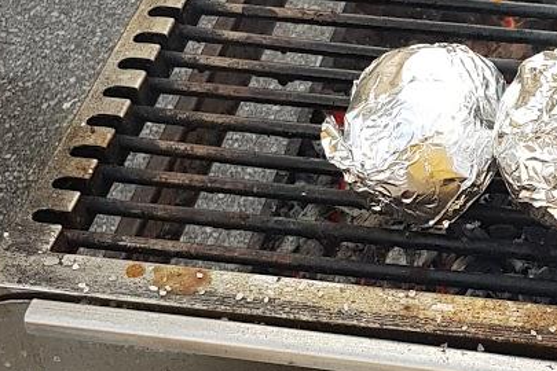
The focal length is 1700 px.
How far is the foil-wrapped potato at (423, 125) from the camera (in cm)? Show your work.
Endpoints: (320, 135), (494, 135)
Real size ≈ 9.8 cm
Size in the image = 494 − 320 = 174 px
Depth = focal length × real size / size in the image = 1700 × 9.8 / 174 = 95.7 cm
